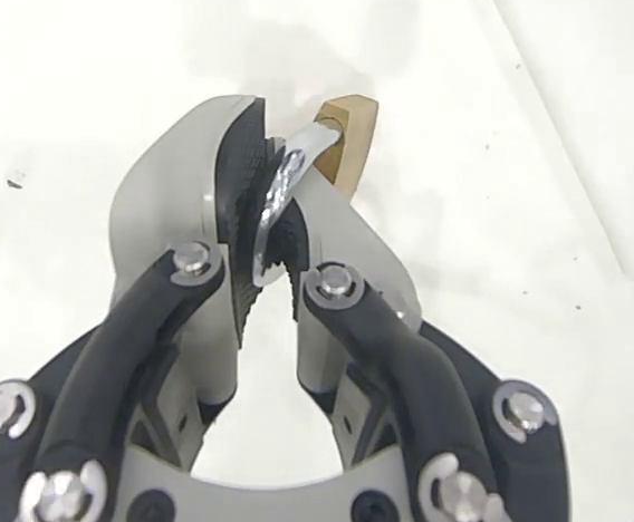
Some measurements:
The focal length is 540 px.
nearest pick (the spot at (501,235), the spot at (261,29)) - the spot at (261,29)
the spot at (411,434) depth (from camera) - 0.073 m
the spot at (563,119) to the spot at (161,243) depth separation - 0.072 m
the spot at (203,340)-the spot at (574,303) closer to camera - the spot at (203,340)
